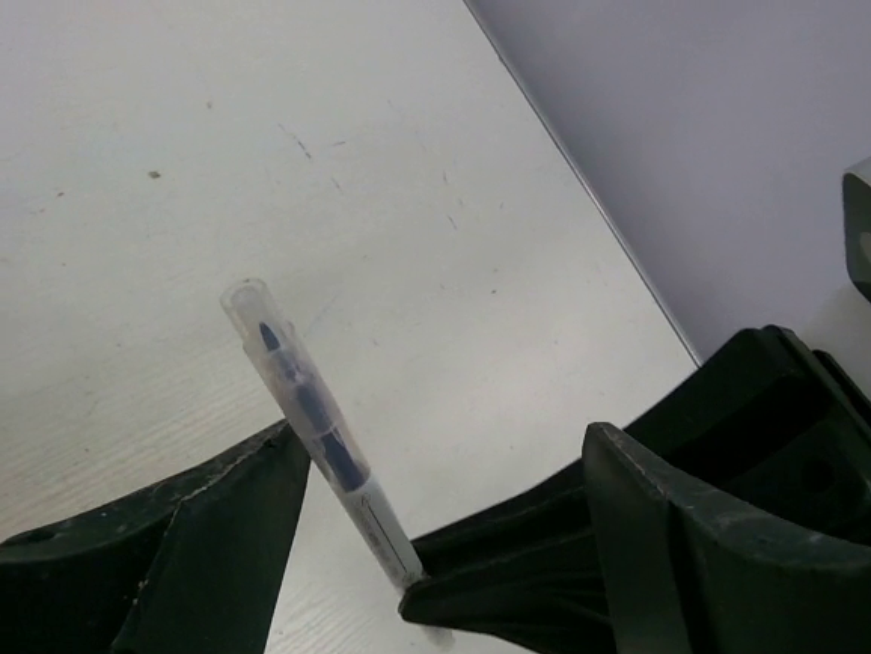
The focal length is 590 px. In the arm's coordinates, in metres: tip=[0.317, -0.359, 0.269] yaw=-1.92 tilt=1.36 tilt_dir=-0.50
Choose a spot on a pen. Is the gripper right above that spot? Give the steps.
Pen: pixel (318, 452)
Spot straight below the gripper: (217, 544)
Gap right in the picture ≈ -0.028 m, ignoring height (the point only appears right of the landing spot because of the viewpoint)
Gap up in the picture ≈ -0.007 m, ignoring height (the point only appears above the landing spot because of the viewpoint)
Picture right, in the arm's axes = (cos(yaw), sin(yaw)) = (cos(-1.92), sin(-1.92)) = (-0.342, -0.940)
Picture up, in the arm's axes = (-sin(yaw), cos(yaw)) = (0.940, -0.342)
Move = gap right * picture right + gap up * picture up = -0.028 * (-0.342, -0.940) + (-0.007) * (0.940, -0.342) = (0.003, 0.029) m
Goal = tip + move = (0.317, -0.359) + (0.003, 0.029) = (0.320, -0.330) m
Distance to move = sqrt(0.003^2 + 0.029^2) = 0.029 m
Lined up (within 0.02 m)? 0.029 >= 0.02, so no
